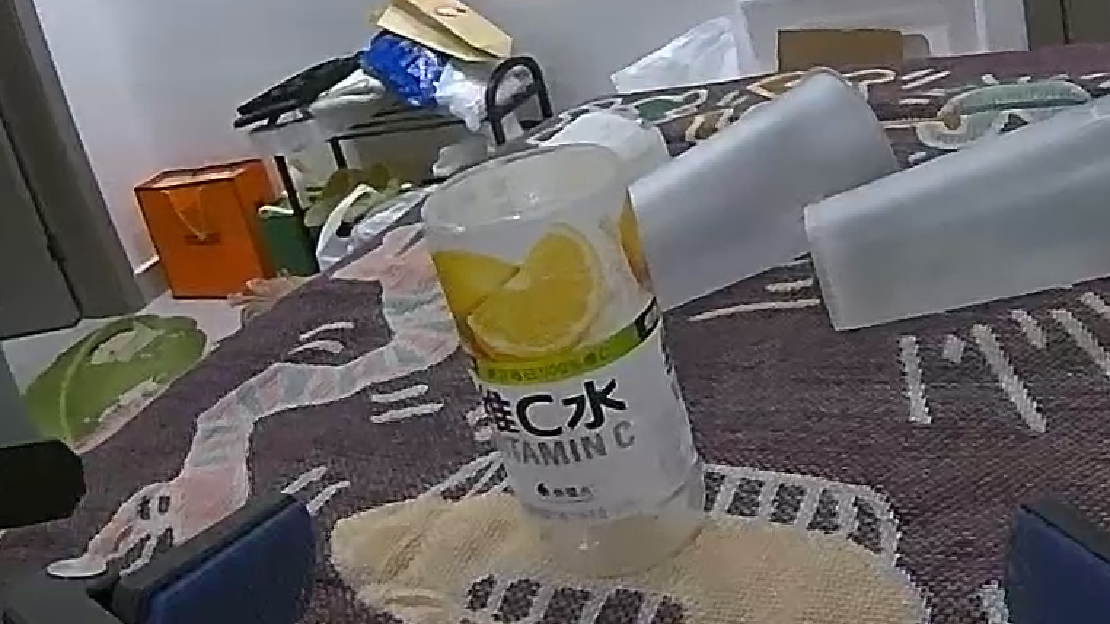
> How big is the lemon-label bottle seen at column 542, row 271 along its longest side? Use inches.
The estimated length of the lemon-label bottle seen at column 542, row 271 is 5.4 inches.
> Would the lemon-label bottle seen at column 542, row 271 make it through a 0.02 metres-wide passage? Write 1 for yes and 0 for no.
0
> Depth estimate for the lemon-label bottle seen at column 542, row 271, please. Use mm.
The depth of the lemon-label bottle seen at column 542, row 271 is 297 millimetres.
